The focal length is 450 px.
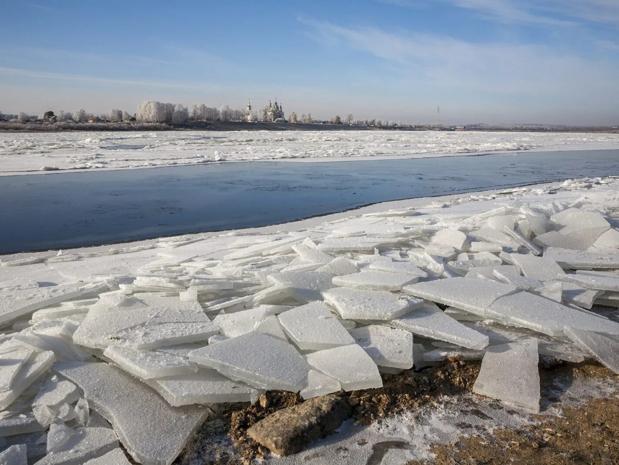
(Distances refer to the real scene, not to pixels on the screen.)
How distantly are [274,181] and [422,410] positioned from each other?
980 centimetres

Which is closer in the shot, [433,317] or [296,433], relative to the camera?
[296,433]

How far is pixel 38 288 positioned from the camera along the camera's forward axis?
3263 mm

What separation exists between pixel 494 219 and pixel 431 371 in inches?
108

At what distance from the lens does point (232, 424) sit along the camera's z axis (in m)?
1.93

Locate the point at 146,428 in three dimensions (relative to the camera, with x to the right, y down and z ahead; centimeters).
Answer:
(-66, 79, 182)

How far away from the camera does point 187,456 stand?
69.3 inches

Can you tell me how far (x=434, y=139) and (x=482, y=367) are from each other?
1327 inches

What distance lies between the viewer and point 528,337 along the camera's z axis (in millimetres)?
2550

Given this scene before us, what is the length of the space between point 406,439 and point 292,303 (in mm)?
1251

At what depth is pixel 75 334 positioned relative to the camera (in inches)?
92.3

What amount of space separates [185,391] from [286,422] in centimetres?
46

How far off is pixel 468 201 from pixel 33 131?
119 ft

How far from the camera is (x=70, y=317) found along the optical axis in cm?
268

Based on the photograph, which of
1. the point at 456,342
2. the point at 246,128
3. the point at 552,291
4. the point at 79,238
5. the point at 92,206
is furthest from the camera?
the point at 246,128

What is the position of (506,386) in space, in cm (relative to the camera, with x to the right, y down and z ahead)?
(93, 73, 210)

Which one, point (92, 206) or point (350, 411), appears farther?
point (92, 206)

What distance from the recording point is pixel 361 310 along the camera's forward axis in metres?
2.54

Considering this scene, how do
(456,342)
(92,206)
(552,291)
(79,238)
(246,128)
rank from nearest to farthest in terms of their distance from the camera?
(456,342) → (552,291) → (79,238) → (92,206) → (246,128)

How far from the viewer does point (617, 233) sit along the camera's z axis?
14.5 ft

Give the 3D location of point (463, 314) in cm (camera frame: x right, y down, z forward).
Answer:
(94, 50, 272)

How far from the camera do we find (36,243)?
5577 mm

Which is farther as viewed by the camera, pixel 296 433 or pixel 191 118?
pixel 191 118
